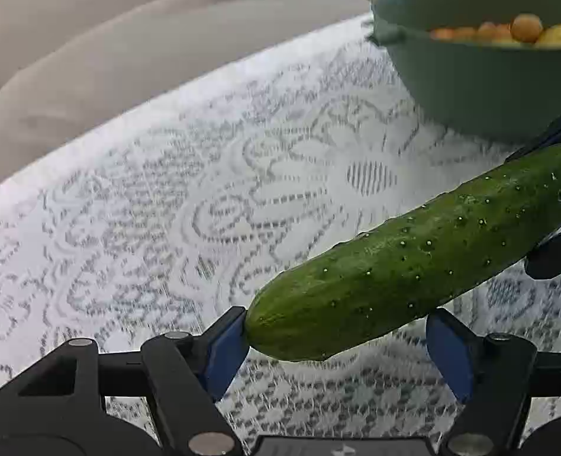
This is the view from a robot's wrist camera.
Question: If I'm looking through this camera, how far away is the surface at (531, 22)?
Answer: 263 mm.

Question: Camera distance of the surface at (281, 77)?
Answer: 410 mm.

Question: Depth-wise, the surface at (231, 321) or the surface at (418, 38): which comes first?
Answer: The surface at (231, 321).

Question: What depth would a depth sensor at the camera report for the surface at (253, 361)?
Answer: 197 mm.

